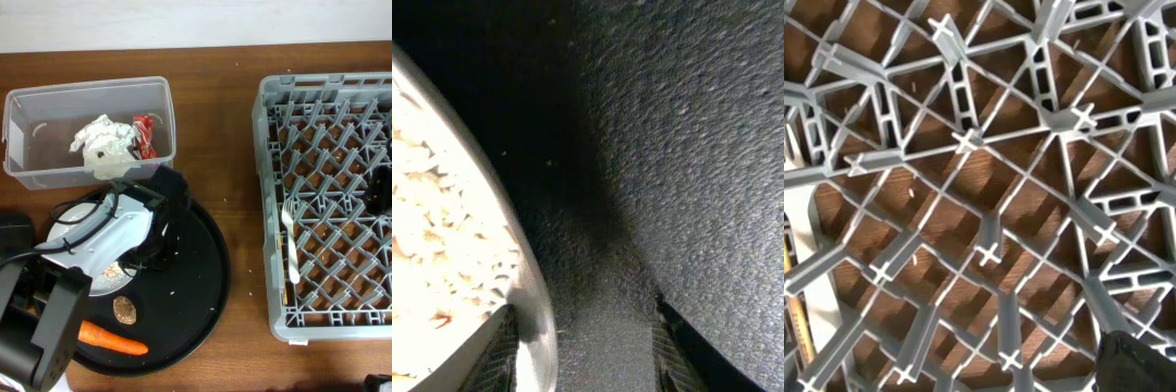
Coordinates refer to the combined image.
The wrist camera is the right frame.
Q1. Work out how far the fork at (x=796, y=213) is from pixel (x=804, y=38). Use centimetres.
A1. 11.9cm

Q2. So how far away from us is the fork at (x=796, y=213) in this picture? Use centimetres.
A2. About 27.2cm.

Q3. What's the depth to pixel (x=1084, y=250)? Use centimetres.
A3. Close to 28.1cm.

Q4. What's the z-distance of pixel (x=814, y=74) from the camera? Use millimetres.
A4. Close to 273mm.

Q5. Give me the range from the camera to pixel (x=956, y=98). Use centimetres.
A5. Estimated at 27.0cm.

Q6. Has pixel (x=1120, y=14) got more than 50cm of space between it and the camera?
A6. no

